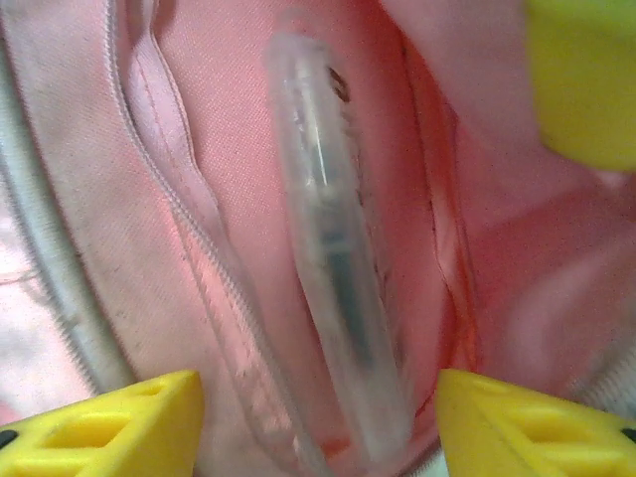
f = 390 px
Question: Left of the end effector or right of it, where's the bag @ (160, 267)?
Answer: left

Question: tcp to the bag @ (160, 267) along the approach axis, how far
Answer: 0.7 inches

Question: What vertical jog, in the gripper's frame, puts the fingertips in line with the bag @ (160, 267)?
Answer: 0.9 inches up

